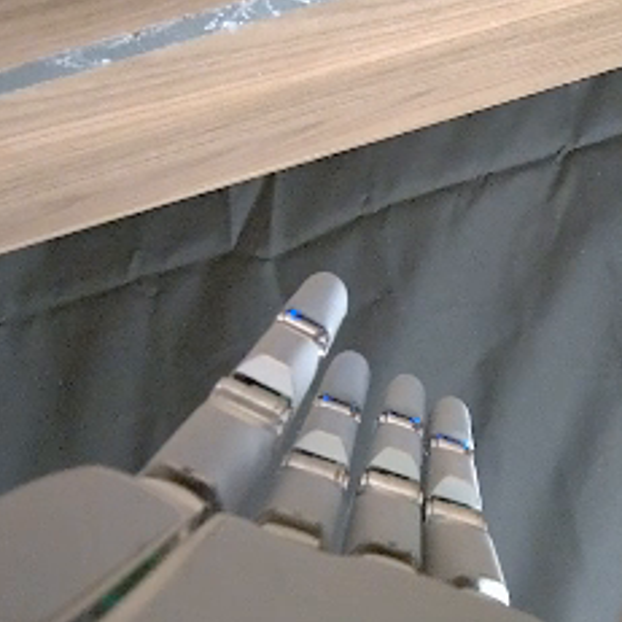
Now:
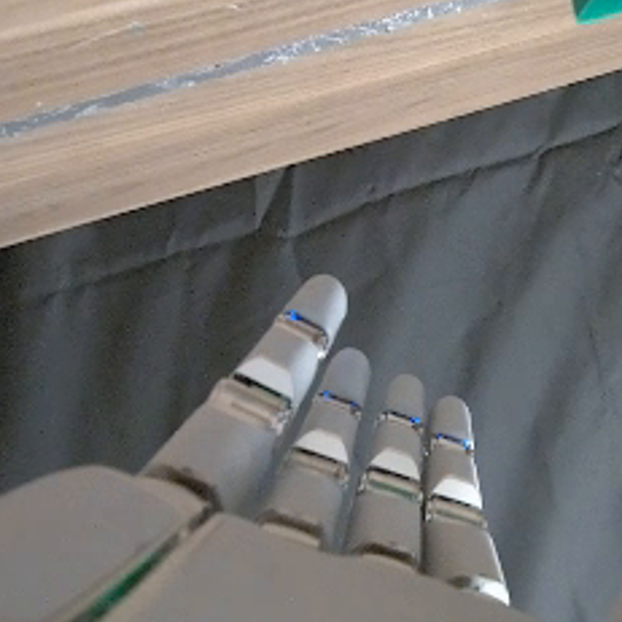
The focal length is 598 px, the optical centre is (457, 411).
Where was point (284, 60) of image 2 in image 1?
[231, 28]
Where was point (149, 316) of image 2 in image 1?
[109, 350]
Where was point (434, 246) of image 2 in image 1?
[441, 264]
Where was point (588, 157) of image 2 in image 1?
[618, 159]
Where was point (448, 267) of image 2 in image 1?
[456, 289]
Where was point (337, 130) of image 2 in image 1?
[322, 129]
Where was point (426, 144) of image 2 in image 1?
[430, 146]
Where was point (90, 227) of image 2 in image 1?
[36, 249]
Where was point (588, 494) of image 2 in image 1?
[619, 545]
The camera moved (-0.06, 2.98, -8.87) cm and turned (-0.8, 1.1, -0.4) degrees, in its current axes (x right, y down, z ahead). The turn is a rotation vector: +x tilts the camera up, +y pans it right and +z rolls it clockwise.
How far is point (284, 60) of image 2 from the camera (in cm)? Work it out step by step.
Match in image 1: (231, 28)
Lens distortion: small, but non-square pixels can throw off triangulation
Depth ≈ 33.8 cm
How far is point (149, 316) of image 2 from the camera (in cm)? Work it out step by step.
Match in image 1: (109, 350)
Lens distortion: small, but non-square pixels can throw off triangulation
Depth ≈ 58.7 cm
